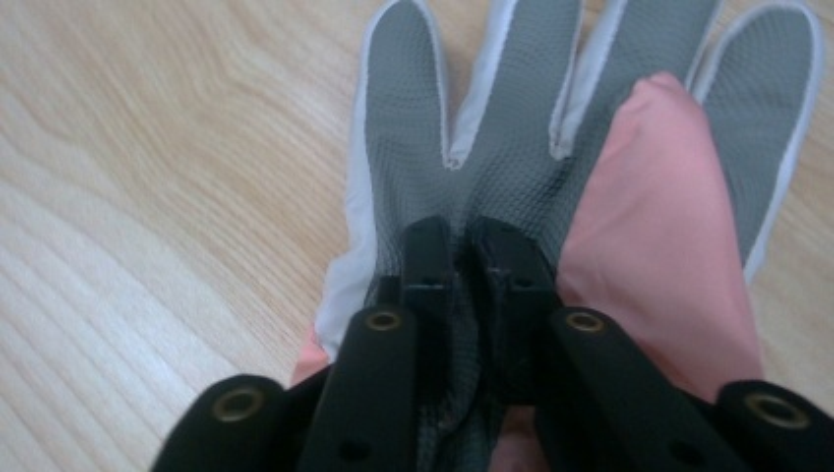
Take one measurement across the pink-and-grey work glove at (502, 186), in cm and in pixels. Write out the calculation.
Real span ≈ 10.1 cm
Endpoints: (349, 179), (779, 201)
Span in the image = sqrt((779 - 349)^2 + (201 - 179)^2) = 431 px
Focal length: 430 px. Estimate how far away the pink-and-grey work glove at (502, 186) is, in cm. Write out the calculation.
Distance = focal length * real span / span in the image = 430 * 10.1 / 431 = 10.1 cm
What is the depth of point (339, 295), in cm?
9.5
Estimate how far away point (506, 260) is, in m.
0.084
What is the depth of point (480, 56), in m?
0.114
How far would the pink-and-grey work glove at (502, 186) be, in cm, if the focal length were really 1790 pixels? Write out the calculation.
Distance = focal length * real span / span in the image = 1790 * 10.1 / 431 = 41.9 cm
